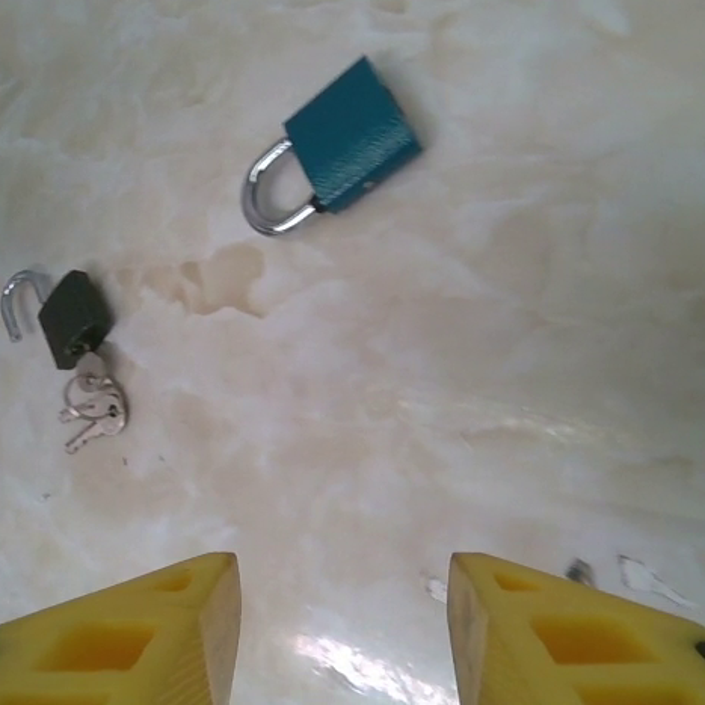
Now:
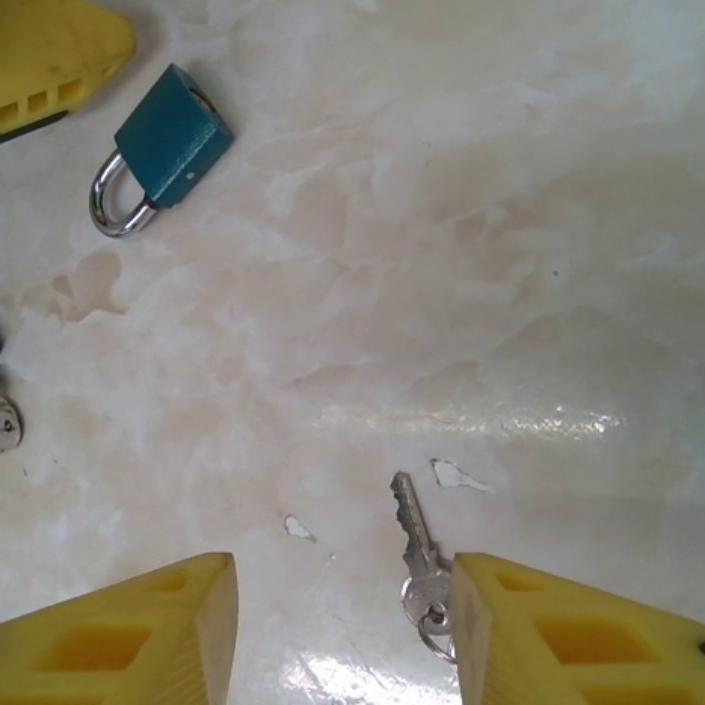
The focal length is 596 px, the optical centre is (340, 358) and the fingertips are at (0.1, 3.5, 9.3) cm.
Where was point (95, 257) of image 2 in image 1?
[235, 249]
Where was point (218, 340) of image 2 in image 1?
[373, 370]
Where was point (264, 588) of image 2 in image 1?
[396, 648]
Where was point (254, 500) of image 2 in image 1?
[394, 551]
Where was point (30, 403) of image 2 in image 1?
[140, 391]
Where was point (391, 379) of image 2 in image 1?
[583, 457]
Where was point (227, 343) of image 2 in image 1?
[383, 375]
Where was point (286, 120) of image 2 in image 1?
[489, 140]
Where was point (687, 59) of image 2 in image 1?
out of view
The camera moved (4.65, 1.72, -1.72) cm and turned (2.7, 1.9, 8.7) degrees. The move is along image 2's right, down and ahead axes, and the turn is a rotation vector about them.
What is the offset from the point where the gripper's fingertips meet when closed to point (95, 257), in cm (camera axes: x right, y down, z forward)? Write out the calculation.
Same point in image 1: (235, 249)
Lens distortion: small
Corrected for the turn = (235, 249) rotated by (-2.7, -1.9, -8.7) degrees = (202, 296)
Parallax in x = 202 - 95 = 107 px
Pixels from centre = 202 - 340 = -138 px
Depth = (focal length * move right - pixels from centre * move ahead) / parallax = (596 * 4.65 - (-138) * (-1.72)) / 107 = (2771.4 - 237.36) / 107 = 2534.04 / 107 = 23.7 cm
Right of the camera = (x - centre x) * depth / focal length = (95 - 340) * 23.7 / 596 = -9.7 cm
Down from the camera = (y - centre y) * depth / focal length = (257 - 358) * 23.7 / 596 = -4.0 cm
From the fingertips = (right, down, depth) - fingertips = (-9.7, -4.0, 23.7) - (0.1, 3.5, 9.3) = (-9.8, -7.5, 14.4) cm
Between the fingers? no
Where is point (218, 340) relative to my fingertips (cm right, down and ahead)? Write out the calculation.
Same point in image 1: (373, 370)
Lens distortion: small
Corrected for the turn = (373, 370) rotated by (-2.7, -1.9, -8.7) degrees = (357, 394)
Parallax in x = 357 - 218 = 139 px
Pixels from centre = 357 - 340 = 17 px
Depth = (focal length * move right - pixels from centre * move ahead) / parallax = (596 * 4.65 - 17 * (-1.72)) / 139 = (2771.4 - (-29.24)) / 139 = 2800.64 / 139 = 20.1 cm
Right of the camera = (x - centre x) * depth / focal length = (218 - 340) * 20.1 / 596 = -4.1 cm
Down from the camera = (y - centre y) * depth / focal length = (340 - 358) * 20.1 / 596 = -0.6 cm
From the fingertips = (right, down, depth) - fingertips = (-4.1, -0.6, 20.1) - (0.1, 3.5, 9.3) = (-4.2, -4.1, 10.8) cm
Between the fingers? no
